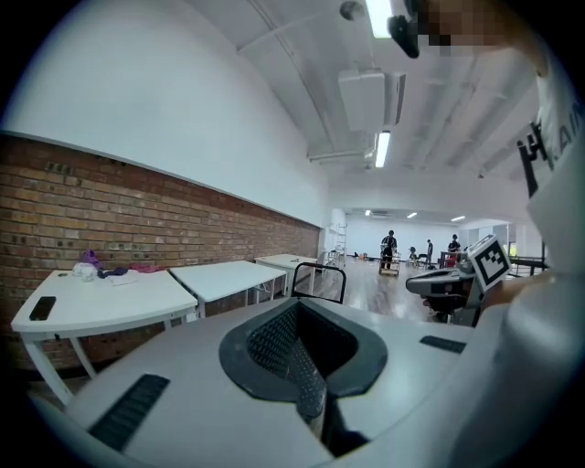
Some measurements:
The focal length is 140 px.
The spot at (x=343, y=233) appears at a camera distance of 555 cm.
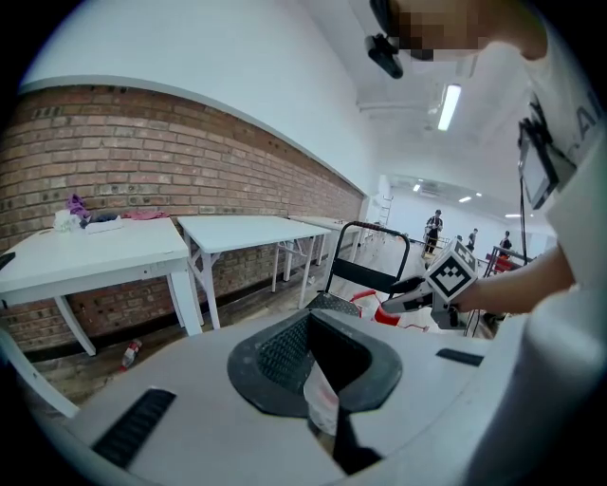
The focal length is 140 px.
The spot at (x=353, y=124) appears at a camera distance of 183 cm.
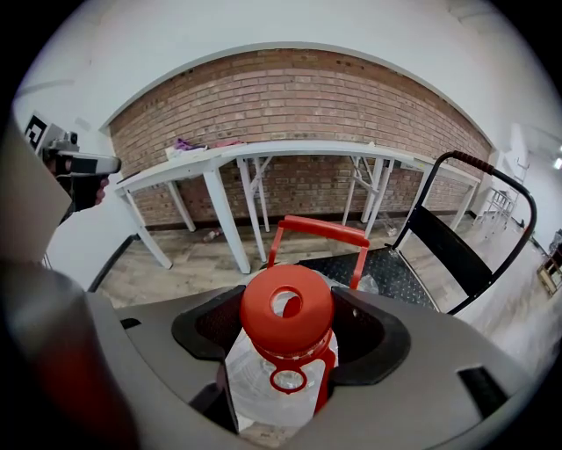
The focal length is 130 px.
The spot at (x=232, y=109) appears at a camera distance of 73 cm.
